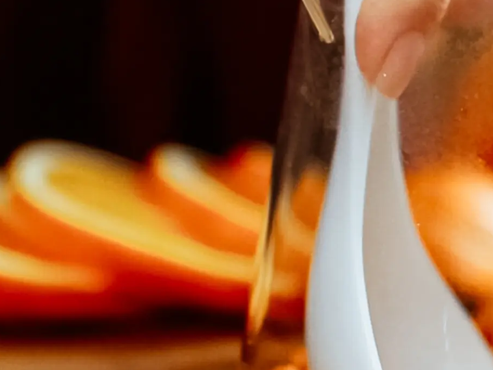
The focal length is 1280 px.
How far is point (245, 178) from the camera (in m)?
0.61
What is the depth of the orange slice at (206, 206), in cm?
54.7
